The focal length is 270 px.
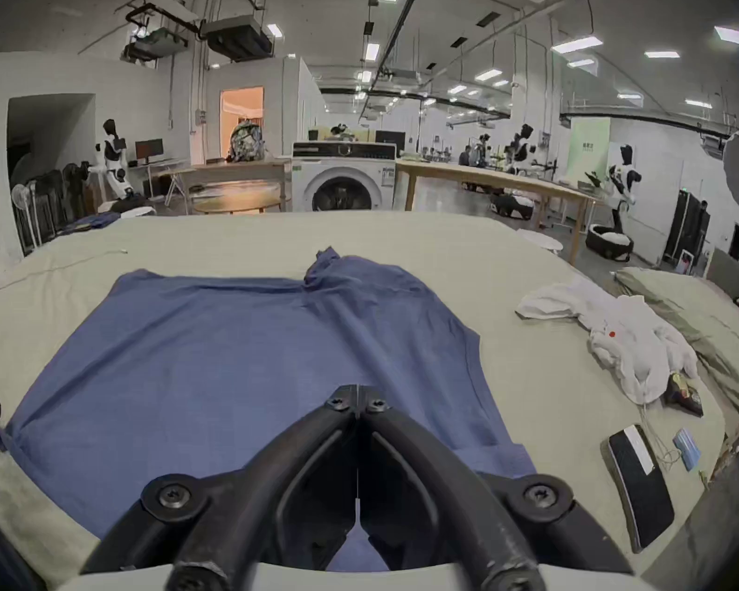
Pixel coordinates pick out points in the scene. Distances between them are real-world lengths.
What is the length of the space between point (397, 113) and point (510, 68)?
3675 mm

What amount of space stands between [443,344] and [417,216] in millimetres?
711

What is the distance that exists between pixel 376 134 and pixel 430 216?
7.347 meters

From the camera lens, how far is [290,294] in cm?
44.7

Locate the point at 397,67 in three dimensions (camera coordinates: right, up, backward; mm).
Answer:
(1016, 7309, -6390)

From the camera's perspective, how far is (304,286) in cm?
45.1

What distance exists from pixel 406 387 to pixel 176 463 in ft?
0.863

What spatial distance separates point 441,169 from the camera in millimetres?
1392

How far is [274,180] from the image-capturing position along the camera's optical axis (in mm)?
1497

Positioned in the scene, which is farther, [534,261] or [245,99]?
[245,99]

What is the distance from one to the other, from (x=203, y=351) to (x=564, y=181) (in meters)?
5.332

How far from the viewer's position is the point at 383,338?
37.1 cm

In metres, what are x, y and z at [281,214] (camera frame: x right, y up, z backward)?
(-0.331, 0.303, -0.927)

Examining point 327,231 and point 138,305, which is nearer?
point 138,305

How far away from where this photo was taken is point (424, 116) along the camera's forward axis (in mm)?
6598

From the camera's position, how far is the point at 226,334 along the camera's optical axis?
13.56 inches

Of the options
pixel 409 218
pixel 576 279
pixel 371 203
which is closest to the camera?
pixel 576 279

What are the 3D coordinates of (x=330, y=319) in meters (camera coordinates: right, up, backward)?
(-0.058, -0.037, -0.393)

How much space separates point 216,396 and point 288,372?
9.2cm

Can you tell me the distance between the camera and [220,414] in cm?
23.8

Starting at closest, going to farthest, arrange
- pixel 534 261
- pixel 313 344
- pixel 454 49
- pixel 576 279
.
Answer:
pixel 313 344 < pixel 576 279 < pixel 534 261 < pixel 454 49

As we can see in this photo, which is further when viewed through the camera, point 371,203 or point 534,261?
point 371,203

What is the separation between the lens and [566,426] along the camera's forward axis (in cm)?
23.4
